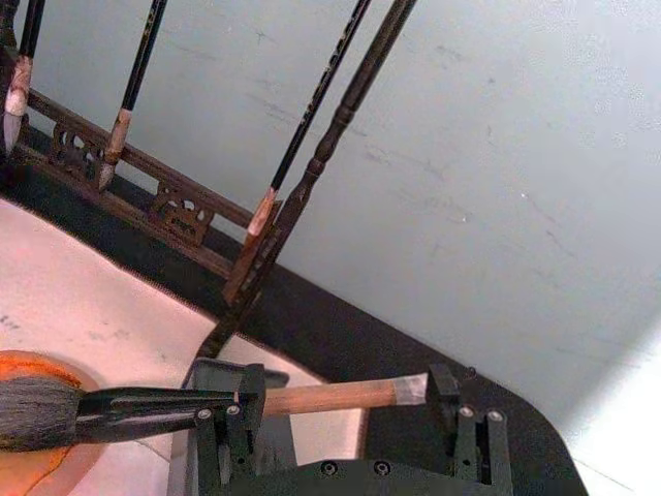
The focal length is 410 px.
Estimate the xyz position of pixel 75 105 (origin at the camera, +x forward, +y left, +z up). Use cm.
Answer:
(48.2, 30.2, 17.1)

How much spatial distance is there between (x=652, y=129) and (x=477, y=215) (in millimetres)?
175

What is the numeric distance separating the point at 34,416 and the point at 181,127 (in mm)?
359

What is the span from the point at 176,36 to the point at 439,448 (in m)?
0.49

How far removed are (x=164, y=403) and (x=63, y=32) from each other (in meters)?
0.47

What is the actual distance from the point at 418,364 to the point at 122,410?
1.113 ft

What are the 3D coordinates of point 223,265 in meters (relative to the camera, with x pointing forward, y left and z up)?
(0.325, 0.083, -0.013)

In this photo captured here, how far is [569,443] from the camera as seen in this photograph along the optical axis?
523 mm

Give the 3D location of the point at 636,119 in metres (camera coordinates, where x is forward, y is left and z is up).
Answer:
(0.383, -0.294, 0.123)

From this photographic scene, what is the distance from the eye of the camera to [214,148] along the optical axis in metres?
0.47

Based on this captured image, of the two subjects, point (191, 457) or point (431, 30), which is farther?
point (431, 30)

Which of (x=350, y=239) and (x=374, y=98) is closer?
(x=374, y=98)

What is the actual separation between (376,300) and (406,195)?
5.25 inches

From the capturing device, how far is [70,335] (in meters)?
0.27

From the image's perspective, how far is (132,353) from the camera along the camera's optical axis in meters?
0.28

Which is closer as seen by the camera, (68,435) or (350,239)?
(68,435)

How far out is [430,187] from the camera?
44.1 centimetres

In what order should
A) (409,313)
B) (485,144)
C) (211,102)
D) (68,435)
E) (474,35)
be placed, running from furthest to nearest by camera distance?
1. (409,313)
2. (211,102)
3. (485,144)
4. (474,35)
5. (68,435)

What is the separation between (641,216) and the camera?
412 mm

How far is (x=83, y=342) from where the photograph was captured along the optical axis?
0.27m

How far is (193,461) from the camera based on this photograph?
0.637 feet

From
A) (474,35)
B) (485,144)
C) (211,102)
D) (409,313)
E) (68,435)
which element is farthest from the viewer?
(409,313)

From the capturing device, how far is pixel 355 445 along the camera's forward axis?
0.31 metres
